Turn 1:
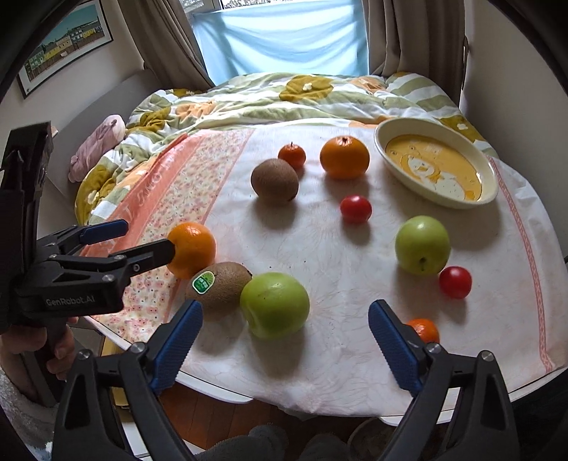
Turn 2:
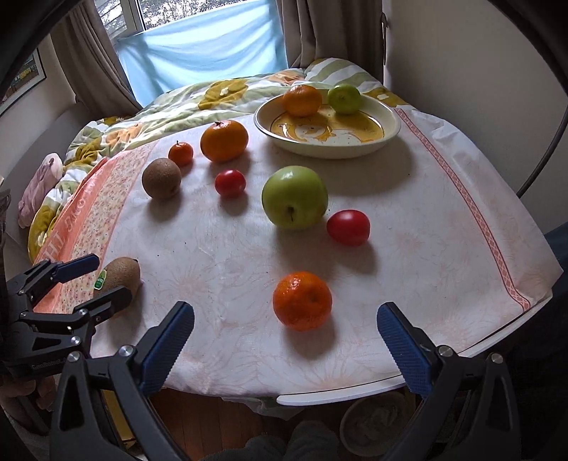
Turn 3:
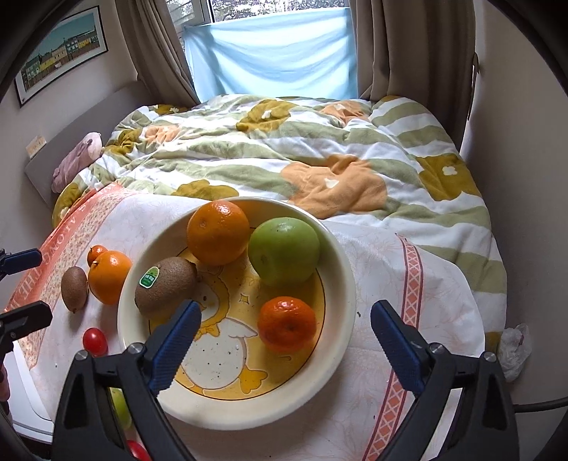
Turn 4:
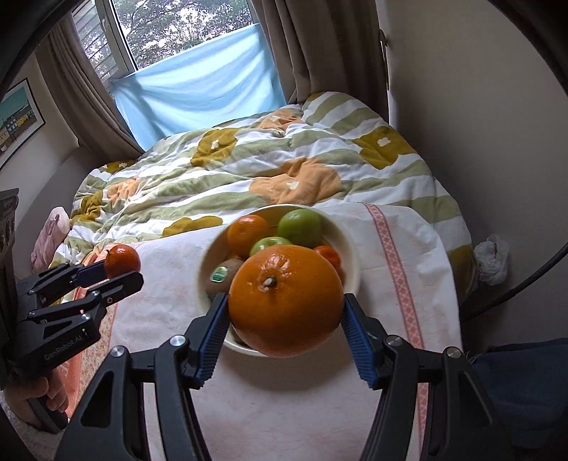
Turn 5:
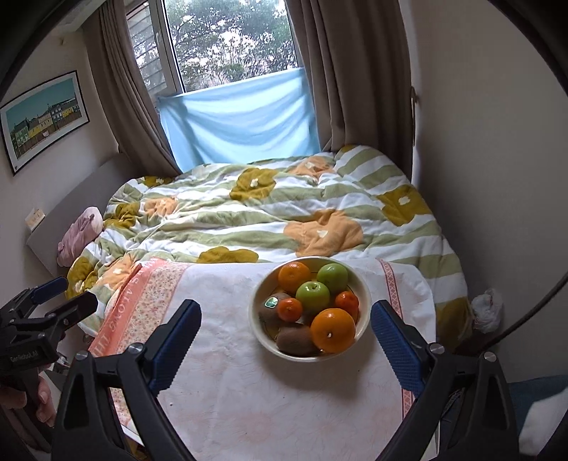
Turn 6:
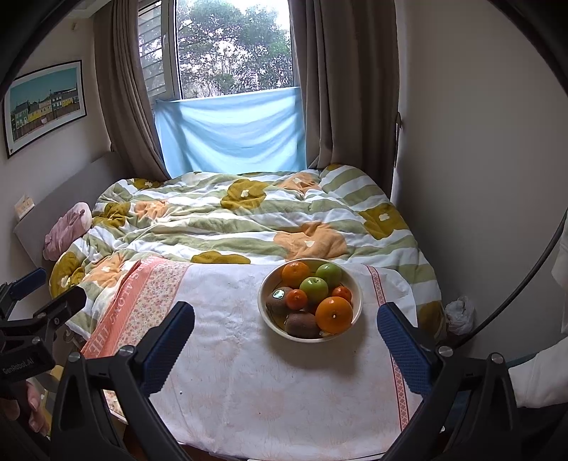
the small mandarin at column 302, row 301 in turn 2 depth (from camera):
128 millimeters.
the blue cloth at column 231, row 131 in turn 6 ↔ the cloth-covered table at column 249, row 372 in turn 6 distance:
1545 millimeters.
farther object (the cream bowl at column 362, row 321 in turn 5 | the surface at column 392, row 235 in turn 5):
The surface at column 392, row 235 in turn 5.
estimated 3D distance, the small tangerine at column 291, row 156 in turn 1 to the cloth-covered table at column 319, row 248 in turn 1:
131 millimeters.
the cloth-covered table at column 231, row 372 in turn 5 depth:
298 millimeters.
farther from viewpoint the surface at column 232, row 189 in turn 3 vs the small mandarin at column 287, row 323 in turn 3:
The surface at column 232, row 189 in turn 3.
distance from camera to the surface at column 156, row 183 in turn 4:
848 millimeters.
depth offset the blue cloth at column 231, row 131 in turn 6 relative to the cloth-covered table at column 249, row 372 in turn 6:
1102 millimeters.
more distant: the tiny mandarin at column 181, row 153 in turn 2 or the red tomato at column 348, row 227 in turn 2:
The tiny mandarin.
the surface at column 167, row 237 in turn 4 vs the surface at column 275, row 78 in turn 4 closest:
The surface at column 167, row 237 in turn 4.
